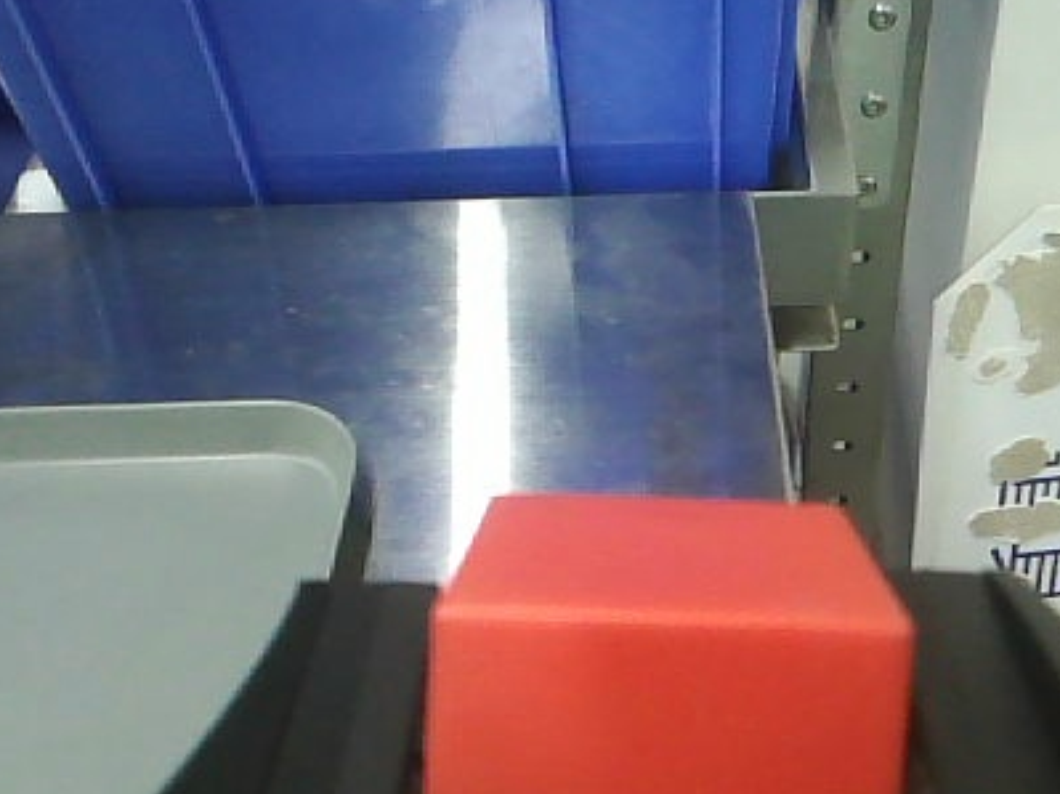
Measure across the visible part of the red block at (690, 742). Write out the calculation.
Actual size ≈ 3.2 cm
Edges: (426, 742), (909, 742)
Apparent size = 909 - 426 = 483 px
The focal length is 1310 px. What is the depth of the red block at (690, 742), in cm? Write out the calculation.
Depth = focal length × actual size / apparent size = 1310 × 3.2 / 483 = 8.7 cm
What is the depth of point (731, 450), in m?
0.437
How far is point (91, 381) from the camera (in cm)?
47.7
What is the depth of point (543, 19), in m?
0.510
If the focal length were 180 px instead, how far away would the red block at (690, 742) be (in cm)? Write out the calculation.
Depth = focal length × actual size / apparent size = 180 × 3.2 / 483 = 1.2 cm
